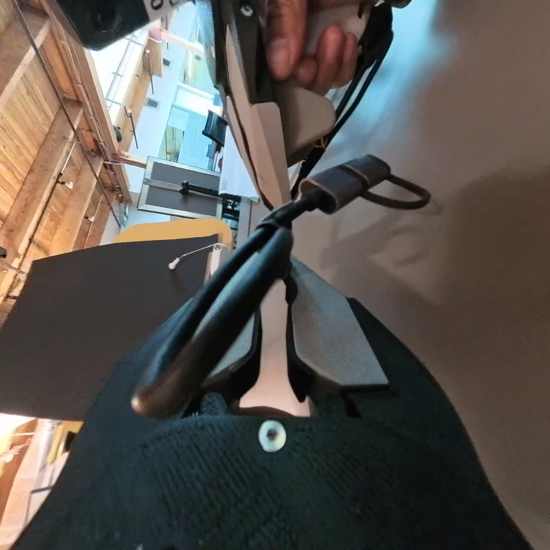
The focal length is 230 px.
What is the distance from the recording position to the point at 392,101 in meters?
0.179

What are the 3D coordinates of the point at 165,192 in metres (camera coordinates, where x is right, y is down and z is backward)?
(-0.429, -0.322, -0.904)

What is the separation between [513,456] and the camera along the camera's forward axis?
0.087 metres

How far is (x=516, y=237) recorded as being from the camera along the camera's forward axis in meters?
0.097

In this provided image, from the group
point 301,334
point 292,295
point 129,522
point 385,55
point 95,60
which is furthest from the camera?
point 95,60

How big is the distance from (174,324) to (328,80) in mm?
185

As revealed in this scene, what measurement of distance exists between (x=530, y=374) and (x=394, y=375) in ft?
0.214

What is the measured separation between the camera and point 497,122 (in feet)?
0.360

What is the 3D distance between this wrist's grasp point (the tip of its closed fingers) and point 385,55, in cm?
19.0

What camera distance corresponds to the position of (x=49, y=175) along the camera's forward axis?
368.5 cm

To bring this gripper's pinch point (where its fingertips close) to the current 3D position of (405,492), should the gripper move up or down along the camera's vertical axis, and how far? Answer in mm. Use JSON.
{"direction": "down", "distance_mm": 54}

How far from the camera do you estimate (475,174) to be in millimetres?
115

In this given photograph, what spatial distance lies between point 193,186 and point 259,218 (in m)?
0.534

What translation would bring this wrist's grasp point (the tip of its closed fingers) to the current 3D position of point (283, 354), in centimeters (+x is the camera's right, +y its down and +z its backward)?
(1.1, 11.5, -14.0)

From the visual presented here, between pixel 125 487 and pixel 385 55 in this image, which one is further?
pixel 385 55

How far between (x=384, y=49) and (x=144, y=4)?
16.7 cm

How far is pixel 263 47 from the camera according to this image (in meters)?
0.117

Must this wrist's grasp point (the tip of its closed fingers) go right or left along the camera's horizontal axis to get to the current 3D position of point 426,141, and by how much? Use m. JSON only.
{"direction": "right", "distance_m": 0.095}

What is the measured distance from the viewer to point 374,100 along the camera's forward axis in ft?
0.656

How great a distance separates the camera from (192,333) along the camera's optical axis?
65 millimetres

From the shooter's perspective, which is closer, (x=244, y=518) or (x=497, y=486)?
(x=244, y=518)

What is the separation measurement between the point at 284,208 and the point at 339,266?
0.129 m

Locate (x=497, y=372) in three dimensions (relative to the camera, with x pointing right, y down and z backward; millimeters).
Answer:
(92, 40, -95)

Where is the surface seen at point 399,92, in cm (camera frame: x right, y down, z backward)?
(9.3, -13.7, -17.3)

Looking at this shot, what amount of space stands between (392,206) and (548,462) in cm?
13.5

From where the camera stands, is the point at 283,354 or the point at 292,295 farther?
the point at 283,354

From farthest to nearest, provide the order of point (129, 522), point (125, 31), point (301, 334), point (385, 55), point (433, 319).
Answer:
1. point (385, 55)
2. point (125, 31)
3. point (433, 319)
4. point (301, 334)
5. point (129, 522)
